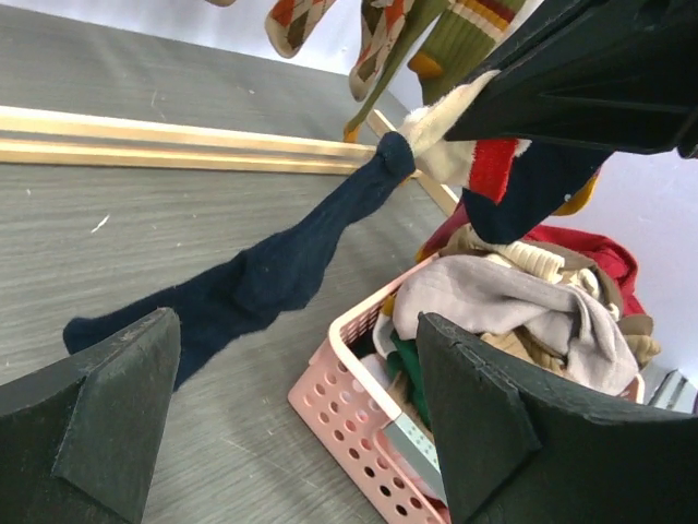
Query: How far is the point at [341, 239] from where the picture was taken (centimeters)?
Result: About 51.2 cm
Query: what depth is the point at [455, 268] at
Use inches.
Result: About 13.4 in
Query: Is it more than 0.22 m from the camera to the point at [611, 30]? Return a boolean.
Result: False
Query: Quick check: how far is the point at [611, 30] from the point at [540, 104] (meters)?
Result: About 0.036 m
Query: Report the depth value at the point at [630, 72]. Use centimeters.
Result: About 16.3 cm
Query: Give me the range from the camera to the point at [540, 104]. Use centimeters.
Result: About 17.7 cm
